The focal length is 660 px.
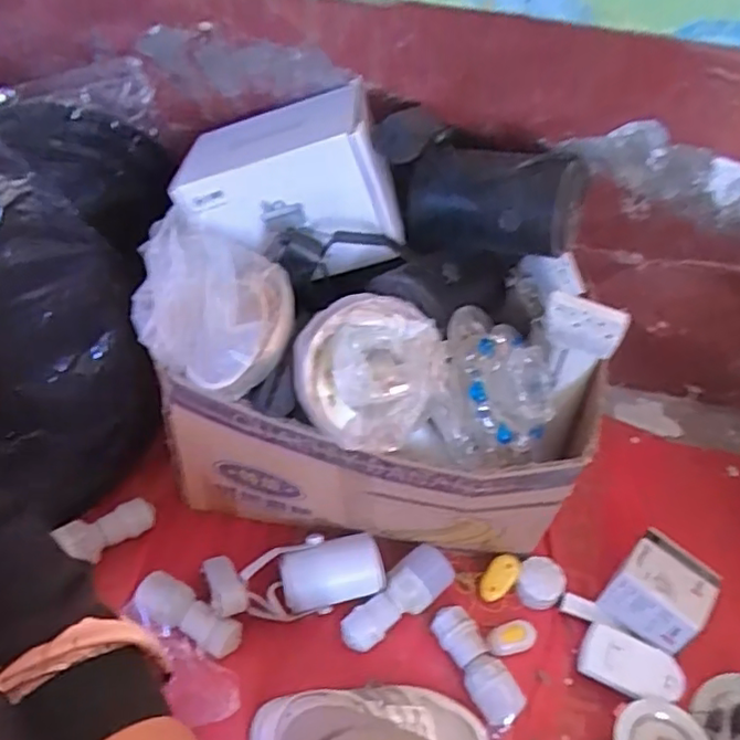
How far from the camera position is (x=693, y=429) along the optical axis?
0.99m

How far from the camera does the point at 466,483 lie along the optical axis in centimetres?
61.7

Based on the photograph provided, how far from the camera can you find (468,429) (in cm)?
61.6

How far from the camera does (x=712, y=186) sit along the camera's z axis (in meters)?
0.70

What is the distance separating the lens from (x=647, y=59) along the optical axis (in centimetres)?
60.9

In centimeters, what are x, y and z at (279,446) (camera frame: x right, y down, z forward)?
(-9.0, 7.7, 66.2)

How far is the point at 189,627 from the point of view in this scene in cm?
73.9

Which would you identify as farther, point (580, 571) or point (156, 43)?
point (580, 571)

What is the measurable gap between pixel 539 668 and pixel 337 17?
0.73 m

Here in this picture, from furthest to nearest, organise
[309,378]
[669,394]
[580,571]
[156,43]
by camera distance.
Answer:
1. [669,394]
2. [580,571]
3. [156,43]
4. [309,378]

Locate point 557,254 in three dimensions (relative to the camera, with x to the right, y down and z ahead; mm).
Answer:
(191, -118, 674)

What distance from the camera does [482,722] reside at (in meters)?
0.69

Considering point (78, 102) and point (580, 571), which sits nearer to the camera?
point (78, 102)

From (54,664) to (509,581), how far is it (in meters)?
0.63

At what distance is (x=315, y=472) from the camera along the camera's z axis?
67.8 cm

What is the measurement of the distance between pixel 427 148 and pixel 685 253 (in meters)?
0.34

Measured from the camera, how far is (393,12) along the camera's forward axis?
588mm

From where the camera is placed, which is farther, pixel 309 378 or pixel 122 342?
pixel 122 342

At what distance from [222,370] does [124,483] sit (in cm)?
32.3

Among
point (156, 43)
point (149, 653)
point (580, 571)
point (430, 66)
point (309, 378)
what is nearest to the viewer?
point (149, 653)

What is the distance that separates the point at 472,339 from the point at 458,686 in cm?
40.1

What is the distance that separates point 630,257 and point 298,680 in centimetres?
62.0

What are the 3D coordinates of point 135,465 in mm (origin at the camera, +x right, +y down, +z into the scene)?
(-290, 118, 817)
